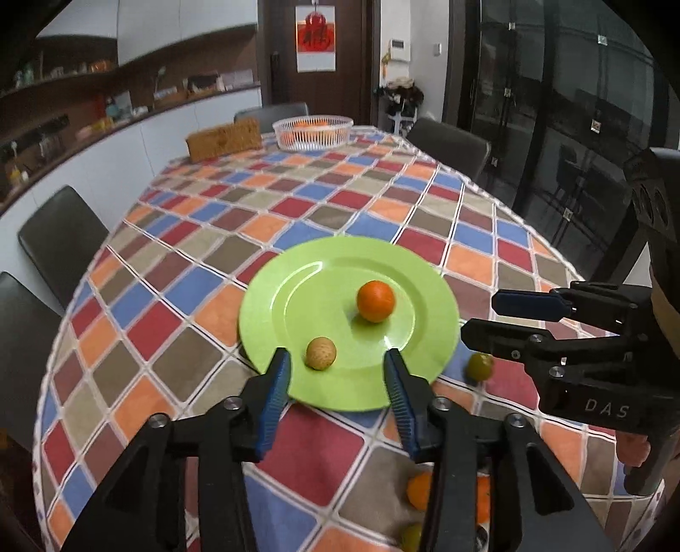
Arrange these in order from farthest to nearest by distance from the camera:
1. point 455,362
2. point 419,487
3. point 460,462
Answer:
point 455,362, point 419,487, point 460,462

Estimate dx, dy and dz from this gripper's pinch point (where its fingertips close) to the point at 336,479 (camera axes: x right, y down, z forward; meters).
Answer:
(-0.001, 0.107, 0.027)

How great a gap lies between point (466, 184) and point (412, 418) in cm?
61.3

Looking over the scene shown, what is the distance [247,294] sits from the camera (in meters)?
0.261

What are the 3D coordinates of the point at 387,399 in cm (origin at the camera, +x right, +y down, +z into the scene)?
(3.9, 8.5, 18.5)

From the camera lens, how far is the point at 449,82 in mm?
1249

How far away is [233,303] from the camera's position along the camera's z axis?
0.922ft

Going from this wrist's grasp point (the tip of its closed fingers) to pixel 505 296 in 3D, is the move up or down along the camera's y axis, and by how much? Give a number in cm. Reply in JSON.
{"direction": "up", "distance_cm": 2.9}

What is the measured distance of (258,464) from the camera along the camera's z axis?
16.3 centimetres

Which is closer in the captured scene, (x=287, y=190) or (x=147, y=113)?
(x=287, y=190)

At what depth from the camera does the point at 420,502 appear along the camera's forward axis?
0.126 meters

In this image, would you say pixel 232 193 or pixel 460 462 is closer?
pixel 460 462

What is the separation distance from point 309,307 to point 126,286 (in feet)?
0.964

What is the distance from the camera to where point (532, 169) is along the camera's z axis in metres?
1.008

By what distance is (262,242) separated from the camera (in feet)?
1.182

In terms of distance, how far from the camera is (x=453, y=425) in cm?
6.7

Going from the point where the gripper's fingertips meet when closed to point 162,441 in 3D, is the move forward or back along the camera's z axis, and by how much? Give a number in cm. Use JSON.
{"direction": "back", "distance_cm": 7.3}

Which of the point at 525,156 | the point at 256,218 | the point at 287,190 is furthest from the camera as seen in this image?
the point at 525,156

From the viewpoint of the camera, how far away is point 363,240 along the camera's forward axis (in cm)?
32.9

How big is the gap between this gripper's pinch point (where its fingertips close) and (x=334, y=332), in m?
0.119

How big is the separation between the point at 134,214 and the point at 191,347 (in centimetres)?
48.1

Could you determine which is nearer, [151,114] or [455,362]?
[455,362]

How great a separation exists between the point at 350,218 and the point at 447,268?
0.560 feet

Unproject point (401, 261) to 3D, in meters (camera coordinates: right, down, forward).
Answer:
(0.077, -0.033, 0.304)

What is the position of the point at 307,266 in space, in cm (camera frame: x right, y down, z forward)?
(-3.5, -2.6, 30.3)

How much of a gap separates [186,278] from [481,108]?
1921 mm

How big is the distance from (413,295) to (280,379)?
8.10 inches
